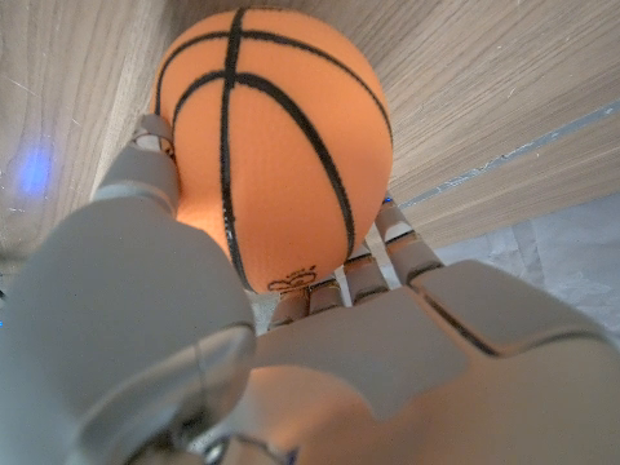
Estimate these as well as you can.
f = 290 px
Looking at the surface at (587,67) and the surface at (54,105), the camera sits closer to the surface at (54,105).
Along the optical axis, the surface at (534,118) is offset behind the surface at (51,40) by 128 mm.
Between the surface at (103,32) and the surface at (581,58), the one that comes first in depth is the surface at (103,32).
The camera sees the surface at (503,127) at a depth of 289 mm.
